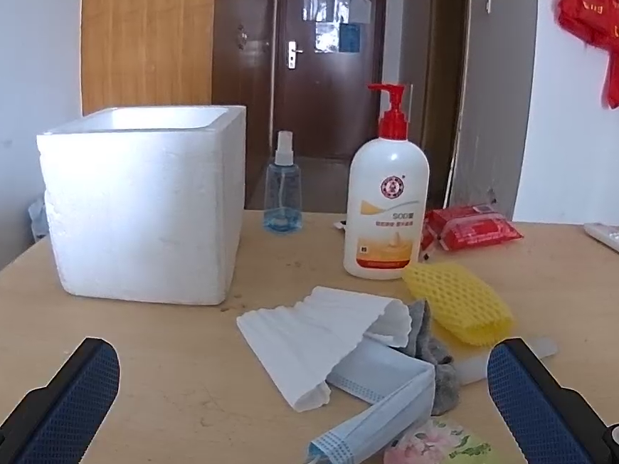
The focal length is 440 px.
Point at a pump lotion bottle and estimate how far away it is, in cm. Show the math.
Pixel: (388, 182)
Edges: (376, 279), (400, 85)
Apparent size = sqrt((400 - 376)^2 + (279 - 85)^2) = 195 px
Actual size: about 19.6 cm
Depth = focal length * actual size / apparent size = 440 * 19.6 / 195 = 44.2 cm
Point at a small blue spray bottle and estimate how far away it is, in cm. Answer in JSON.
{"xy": [282, 182], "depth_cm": 54.3}
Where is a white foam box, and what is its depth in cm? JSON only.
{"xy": [143, 185], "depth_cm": 34.6}
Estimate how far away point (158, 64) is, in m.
1.627
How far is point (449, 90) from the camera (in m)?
2.915
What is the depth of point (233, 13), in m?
1.923
